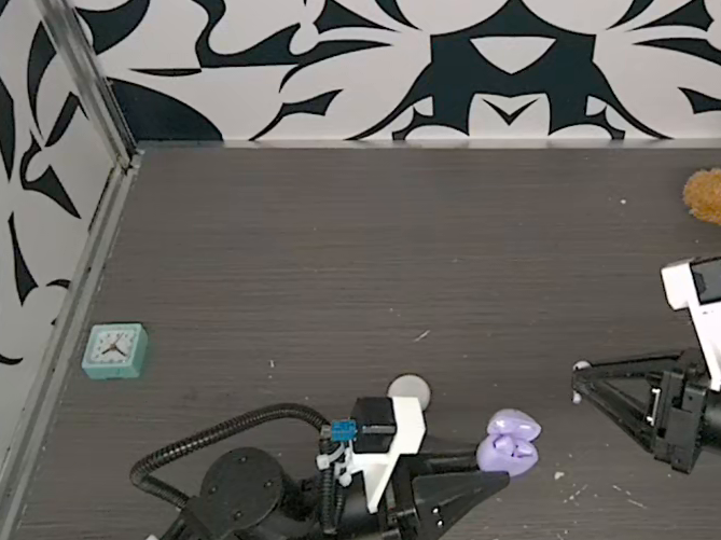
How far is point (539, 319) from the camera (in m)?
1.049
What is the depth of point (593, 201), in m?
1.197
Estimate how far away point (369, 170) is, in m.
1.248
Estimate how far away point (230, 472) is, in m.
0.563
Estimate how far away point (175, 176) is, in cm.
124.7
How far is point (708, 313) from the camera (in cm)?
57.6
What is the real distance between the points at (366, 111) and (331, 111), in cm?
5.4
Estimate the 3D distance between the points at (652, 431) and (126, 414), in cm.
67.2
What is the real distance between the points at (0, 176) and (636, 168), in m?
0.875
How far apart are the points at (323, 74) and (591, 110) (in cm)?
40.4
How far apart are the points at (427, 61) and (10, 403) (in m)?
0.704
